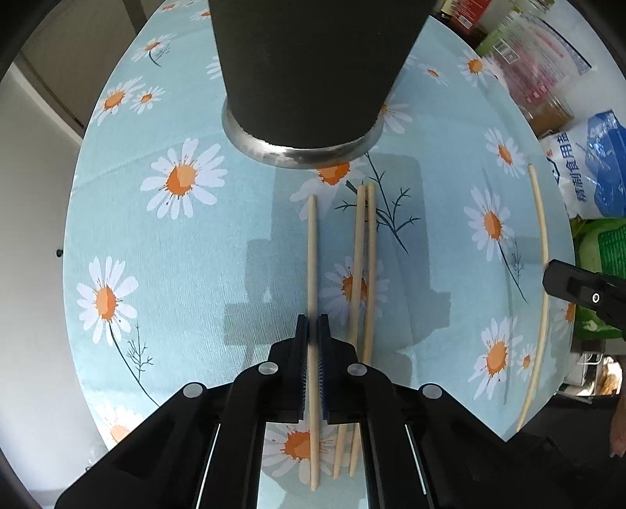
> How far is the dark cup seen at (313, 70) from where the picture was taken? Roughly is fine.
8 cm
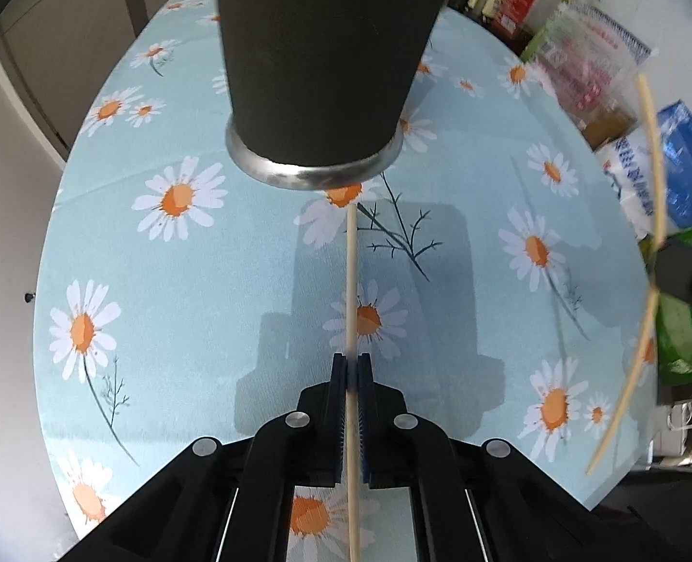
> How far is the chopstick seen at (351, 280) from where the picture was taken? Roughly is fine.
15 cm
